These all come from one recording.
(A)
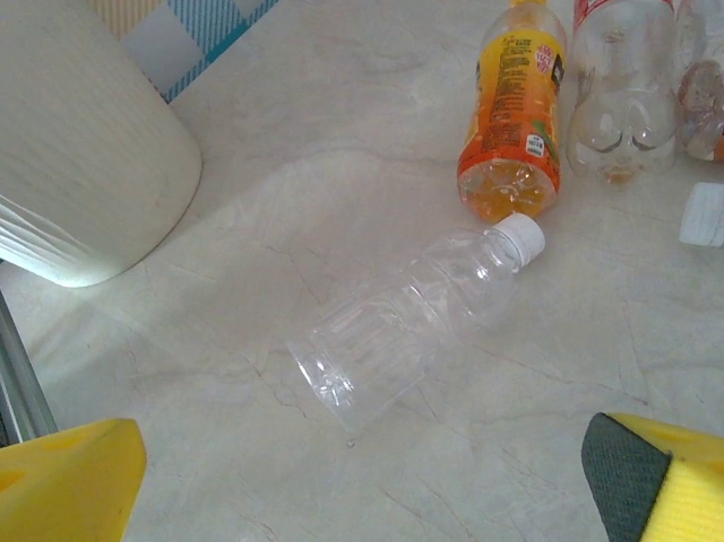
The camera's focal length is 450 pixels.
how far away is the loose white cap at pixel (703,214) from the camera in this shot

About 22 centimeters

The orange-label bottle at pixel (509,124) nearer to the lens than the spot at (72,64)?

Yes

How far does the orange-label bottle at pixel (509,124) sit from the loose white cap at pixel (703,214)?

About 11 centimeters

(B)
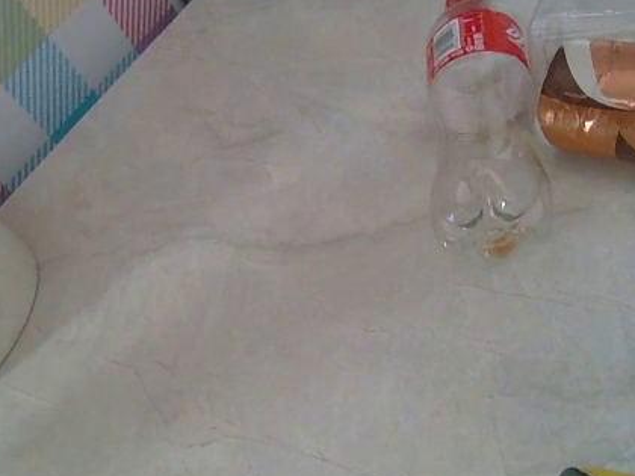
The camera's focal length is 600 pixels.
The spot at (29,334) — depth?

About 48 centimeters

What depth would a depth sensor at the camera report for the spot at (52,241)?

About 56 centimeters

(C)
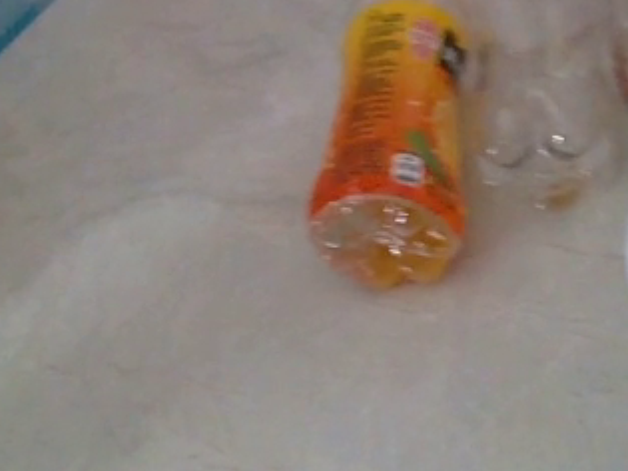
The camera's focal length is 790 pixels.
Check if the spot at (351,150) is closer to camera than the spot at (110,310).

Yes

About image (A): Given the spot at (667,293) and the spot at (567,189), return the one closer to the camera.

The spot at (667,293)

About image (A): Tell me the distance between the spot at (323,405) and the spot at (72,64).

About 32 centimeters

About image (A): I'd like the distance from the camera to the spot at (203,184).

About 47 centimeters

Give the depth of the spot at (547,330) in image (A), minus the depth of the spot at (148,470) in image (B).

-9 centimeters

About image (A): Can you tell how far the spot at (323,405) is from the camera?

About 29 centimeters

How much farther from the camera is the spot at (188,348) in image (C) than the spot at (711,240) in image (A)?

15 centimeters

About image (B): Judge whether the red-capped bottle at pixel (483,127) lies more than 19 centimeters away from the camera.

Yes

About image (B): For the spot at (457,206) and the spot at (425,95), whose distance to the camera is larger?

The spot at (425,95)

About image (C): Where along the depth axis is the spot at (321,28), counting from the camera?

About 49 centimeters

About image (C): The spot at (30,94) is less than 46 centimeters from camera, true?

No

